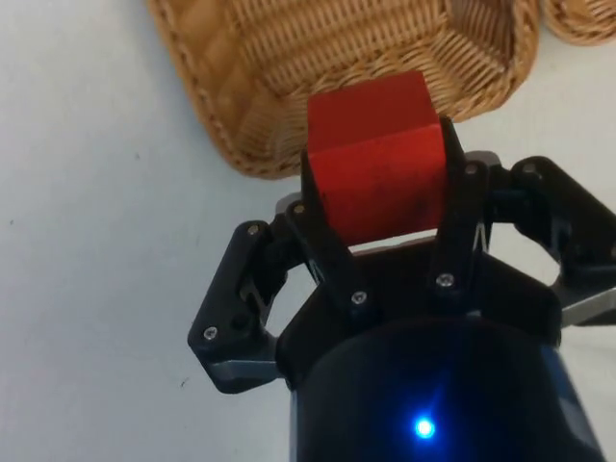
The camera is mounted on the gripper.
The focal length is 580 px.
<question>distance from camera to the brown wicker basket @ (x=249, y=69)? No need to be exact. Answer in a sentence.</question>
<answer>It's about 15 inches away.</answer>
